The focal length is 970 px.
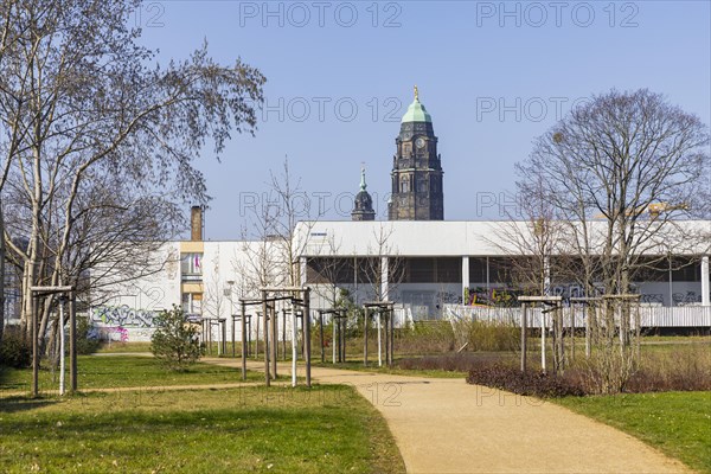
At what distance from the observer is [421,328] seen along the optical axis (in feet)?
131

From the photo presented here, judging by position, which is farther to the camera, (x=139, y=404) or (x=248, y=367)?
(x=248, y=367)

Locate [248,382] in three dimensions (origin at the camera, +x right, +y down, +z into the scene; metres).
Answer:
(-2.49, 3.37, 22.44)

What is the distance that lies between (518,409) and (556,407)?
0.74 meters

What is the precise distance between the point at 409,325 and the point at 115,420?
29.4 m

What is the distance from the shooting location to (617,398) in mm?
16531

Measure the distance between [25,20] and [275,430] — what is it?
9.50m

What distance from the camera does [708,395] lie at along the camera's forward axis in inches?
690

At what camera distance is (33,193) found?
2945 centimetres

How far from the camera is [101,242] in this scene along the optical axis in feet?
112

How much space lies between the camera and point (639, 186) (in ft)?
138

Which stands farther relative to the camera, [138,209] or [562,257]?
[562,257]

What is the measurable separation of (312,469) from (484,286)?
5126 cm

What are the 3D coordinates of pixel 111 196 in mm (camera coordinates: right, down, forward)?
(-8305, -1394, 33000)

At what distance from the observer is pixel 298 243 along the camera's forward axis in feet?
171

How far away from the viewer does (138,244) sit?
34.1 metres

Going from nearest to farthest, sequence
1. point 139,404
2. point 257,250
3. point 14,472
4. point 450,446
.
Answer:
point 14,472 < point 450,446 < point 139,404 < point 257,250

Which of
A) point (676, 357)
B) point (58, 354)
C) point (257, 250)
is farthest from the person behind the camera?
point (257, 250)

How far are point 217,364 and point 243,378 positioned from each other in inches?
397

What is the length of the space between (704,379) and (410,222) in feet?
131

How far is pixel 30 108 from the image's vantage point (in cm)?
2334

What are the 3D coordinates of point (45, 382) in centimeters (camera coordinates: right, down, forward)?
(-746, 349, 2328)

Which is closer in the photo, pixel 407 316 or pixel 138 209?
pixel 138 209
